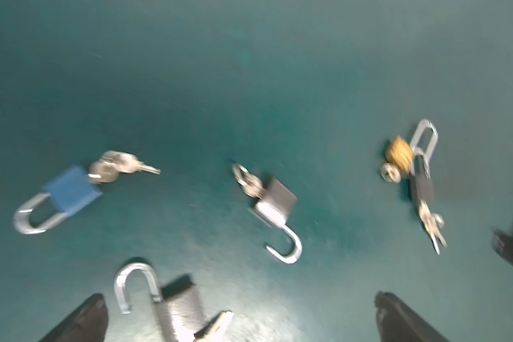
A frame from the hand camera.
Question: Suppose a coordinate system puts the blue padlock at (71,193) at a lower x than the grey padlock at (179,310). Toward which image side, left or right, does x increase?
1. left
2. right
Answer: 2.

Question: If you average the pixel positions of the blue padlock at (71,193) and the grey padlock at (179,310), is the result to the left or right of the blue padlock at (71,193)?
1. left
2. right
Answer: 2.

